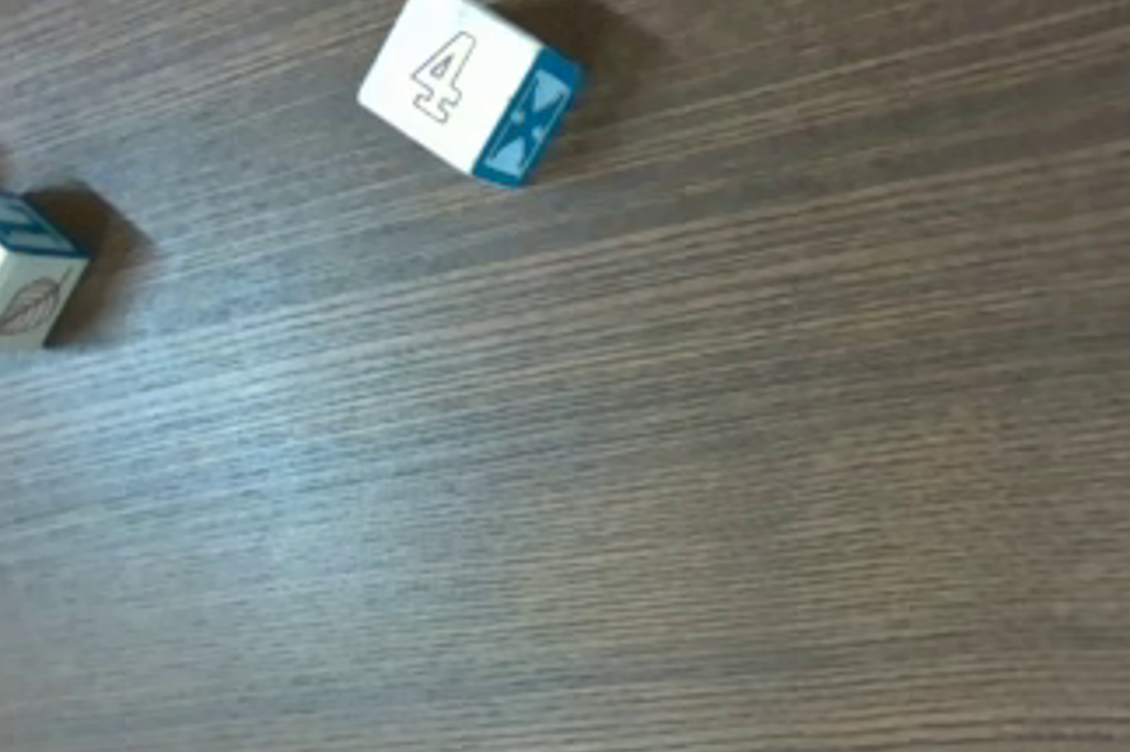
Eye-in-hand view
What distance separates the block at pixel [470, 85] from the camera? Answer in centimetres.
22.8

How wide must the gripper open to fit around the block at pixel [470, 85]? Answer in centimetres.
4.0

